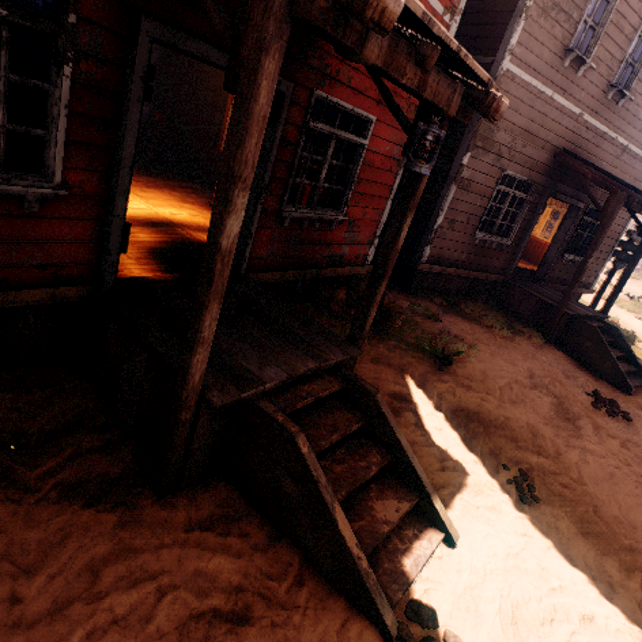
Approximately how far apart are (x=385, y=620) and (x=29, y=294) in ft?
12.1

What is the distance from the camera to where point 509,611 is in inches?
136

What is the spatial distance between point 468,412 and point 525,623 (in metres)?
2.62

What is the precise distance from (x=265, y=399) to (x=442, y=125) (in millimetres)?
2919

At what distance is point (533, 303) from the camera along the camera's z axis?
10150 millimetres

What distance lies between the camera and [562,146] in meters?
9.61

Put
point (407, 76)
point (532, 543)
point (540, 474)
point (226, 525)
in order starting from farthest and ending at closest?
point (540, 474) > point (532, 543) > point (226, 525) > point (407, 76)

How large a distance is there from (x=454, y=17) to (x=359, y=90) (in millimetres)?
2287

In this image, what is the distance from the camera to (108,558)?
9.70 ft

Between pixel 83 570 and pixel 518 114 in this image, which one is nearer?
pixel 83 570

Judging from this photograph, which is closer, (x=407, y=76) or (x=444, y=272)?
(x=407, y=76)

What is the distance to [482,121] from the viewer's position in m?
8.09

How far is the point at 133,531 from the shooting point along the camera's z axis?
10.4ft

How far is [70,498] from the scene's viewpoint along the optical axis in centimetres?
323

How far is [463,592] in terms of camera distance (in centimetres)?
347

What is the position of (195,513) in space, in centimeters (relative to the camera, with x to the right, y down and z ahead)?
(-95, 146, 342)

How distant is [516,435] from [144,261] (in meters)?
5.12

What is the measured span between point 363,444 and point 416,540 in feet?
2.95

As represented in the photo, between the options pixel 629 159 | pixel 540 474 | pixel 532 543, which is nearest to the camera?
pixel 532 543

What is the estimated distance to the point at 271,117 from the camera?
475cm

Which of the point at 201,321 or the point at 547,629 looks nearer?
the point at 201,321

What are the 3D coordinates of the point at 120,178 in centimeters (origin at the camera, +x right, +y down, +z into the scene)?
(-172, -123, 376)

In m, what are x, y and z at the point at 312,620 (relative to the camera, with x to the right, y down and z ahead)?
(-0.05, 1.96, 2.95)
